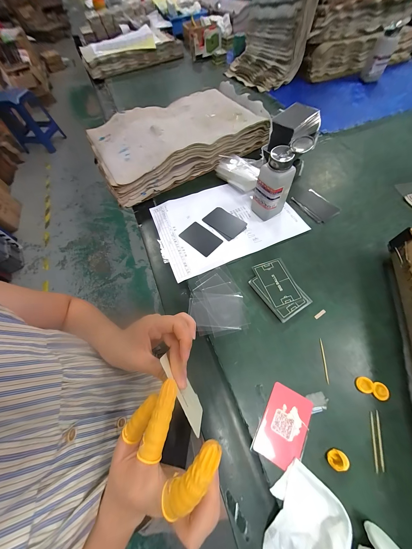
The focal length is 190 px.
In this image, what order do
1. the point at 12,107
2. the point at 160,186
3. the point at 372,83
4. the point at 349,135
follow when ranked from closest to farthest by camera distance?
the point at 160,186 → the point at 349,135 → the point at 372,83 → the point at 12,107

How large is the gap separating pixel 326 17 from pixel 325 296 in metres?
0.97

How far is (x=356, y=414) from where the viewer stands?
24.8cm

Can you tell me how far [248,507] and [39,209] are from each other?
220.5 centimetres

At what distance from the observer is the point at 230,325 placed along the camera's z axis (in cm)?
30.9

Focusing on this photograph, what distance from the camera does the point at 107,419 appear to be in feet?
0.81

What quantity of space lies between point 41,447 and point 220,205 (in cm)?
45.3

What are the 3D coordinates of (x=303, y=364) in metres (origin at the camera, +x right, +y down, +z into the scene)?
(0.147, 0.134, 0.280)

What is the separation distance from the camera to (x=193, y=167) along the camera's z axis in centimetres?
45.7

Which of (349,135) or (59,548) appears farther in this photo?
(349,135)

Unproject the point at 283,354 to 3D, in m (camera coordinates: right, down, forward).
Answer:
(0.118, 0.122, 0.287)

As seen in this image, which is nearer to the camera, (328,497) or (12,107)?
(328,497)

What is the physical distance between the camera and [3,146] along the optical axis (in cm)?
170.3

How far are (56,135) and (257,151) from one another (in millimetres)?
2580

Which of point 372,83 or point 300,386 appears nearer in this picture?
point 300,386

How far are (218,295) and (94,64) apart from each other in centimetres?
114.2

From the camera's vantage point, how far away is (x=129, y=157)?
429mm

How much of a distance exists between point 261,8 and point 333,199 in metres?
0.90

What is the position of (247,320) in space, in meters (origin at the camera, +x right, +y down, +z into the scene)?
(0.069, 0.076, 0.312)

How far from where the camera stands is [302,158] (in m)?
0.47

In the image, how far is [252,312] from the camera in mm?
317

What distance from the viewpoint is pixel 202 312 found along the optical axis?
0.36 metres

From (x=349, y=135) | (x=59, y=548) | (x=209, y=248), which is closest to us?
(x=59, y=548)
